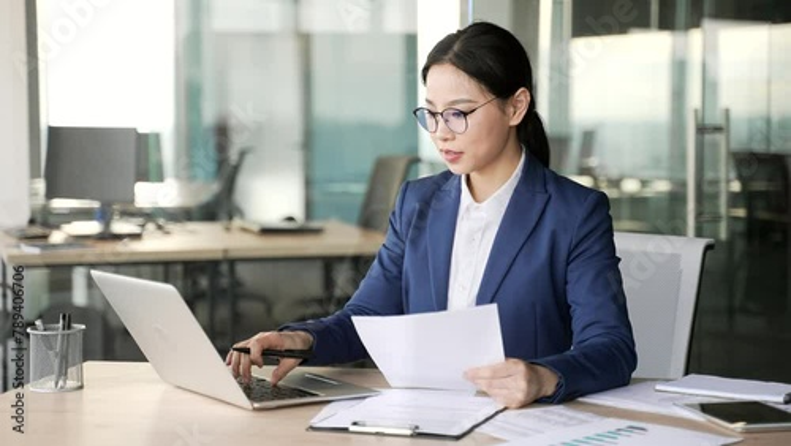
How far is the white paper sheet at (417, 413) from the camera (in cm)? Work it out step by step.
Edge pixels: (326, 406), (492, 417)
Real size across the line of sight ≈ 27.6 cm
Size in pixels = √((492 - 326)² + (417 - 406)²) = 166 px
Focal length ≈ 1370 px
Depth = focal length · real size / size in pixels = 1370 · 27.6 / 166 = 227.8 cm
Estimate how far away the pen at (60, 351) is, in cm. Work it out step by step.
Edge pixels: (64, 312), (58, 389)
Real size across the line of sight ≈ 14.4 cm
Size in pixels = √((64 - 58)² + (389 - 312)²) = 77 px
Depth = focal length · real size / size in pixels = 1370 · 14.4 / 77 = 256.2 cm
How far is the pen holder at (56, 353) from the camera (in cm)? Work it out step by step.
Edge pixels: (55, 323), (55, 391)
Real size across the line of sight ≈ 12.8 cm
Size in pixels = 391 - 323 = 68 px
Depth = focal length · real size / size in pixels = 1370 · 12.8 / 68 = 257.9 cm
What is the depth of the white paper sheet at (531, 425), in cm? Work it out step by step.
Edge pixels: (477, 431), (589, 413)
Real size across the line of sight ≈ 18.5 cm
Size in pixels = √((589 - 477)² + (431 - 413)²) = 113 px
Depth = focal length · real size / size in pixels = 1370 · 18.5 / 113 = 224.3 cm
